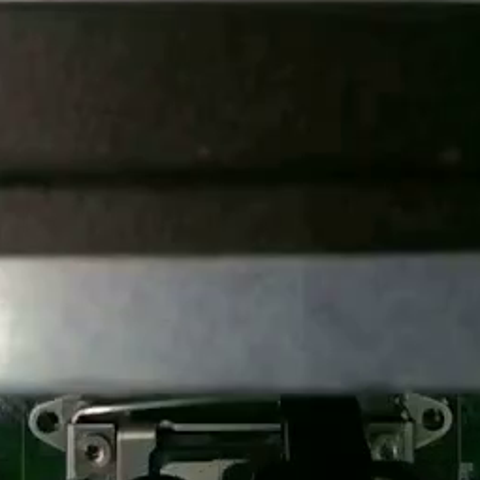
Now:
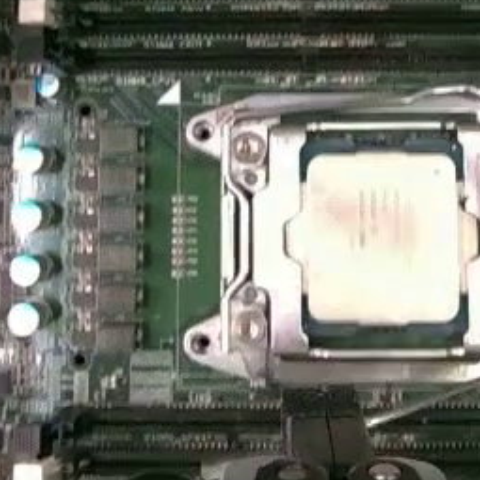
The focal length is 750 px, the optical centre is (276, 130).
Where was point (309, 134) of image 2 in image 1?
[161, 433]
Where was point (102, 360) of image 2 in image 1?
out of view
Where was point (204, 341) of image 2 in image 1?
out of view
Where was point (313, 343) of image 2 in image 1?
out of view
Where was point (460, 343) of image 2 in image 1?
out of view
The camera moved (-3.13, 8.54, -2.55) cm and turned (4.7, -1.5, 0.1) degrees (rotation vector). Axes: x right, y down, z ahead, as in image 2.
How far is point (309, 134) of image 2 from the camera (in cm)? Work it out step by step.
Match in image 1: (161, 433)
Lens distortion: small
With the camera's turn undone = (161, 433) rotated by (-4.7, 1.5, -0.1) degrees = (178, 506)
Shift in y = 506 − 134 = 372 px
Pixels from centre = 506 − 130 = 376 px
Depth = (focal length × move down − pixels from centre × move ahead) ÷ shift = (750 × 8.54 − 376 × (-2.55)) ÷ 372 = (6405 − (-958.8)) ÷ 372 = 7363.8 ÷ 372 = 19.8 cm
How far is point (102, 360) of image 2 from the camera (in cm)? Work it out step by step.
Match in image 1: out of view, so can't triangulate
Estimated depth ≈ 19.6 cm
